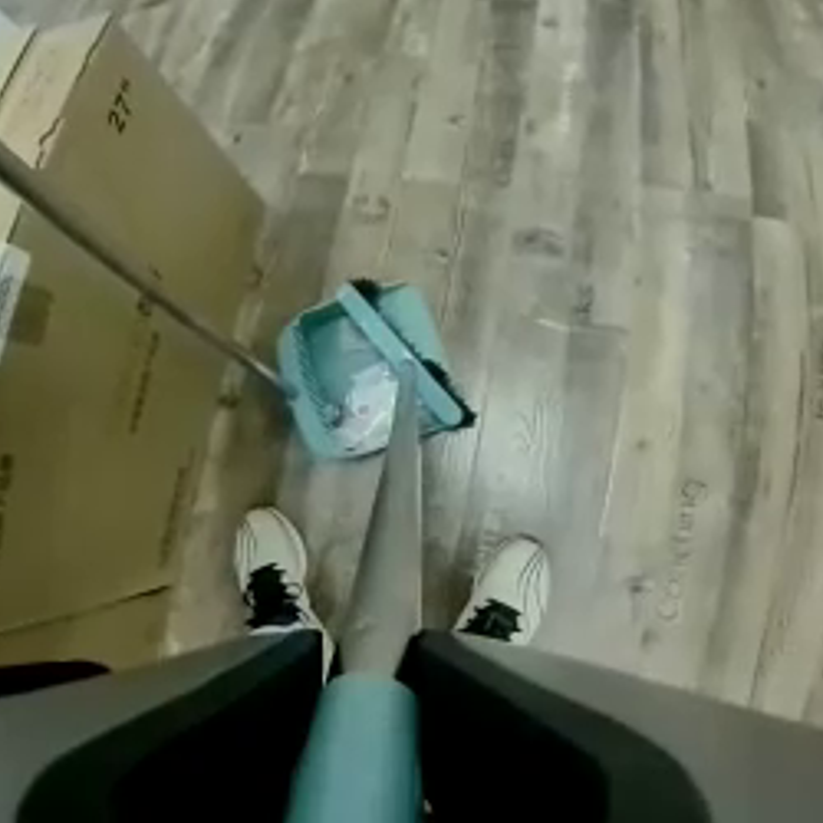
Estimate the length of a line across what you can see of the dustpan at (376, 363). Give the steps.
Actual size ≈ 23.1 cm
Endpoints: (291, 391), (439, 344)
Size in pixels = √((439 - 291)² + (391 - 344)²) = 155 px
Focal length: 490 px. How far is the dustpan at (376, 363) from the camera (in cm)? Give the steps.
Depth = focal length · actual size / size in pixels = 490 · 23.1 / 155 = 73.0 cm
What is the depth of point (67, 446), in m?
0.502
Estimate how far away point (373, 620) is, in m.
0.110
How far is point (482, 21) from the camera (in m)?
0.830
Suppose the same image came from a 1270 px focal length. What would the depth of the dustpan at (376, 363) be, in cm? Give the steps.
Depth = focal length · actual size / size in pixels = 1270 · 23.1 / 155 = 189.3 cm
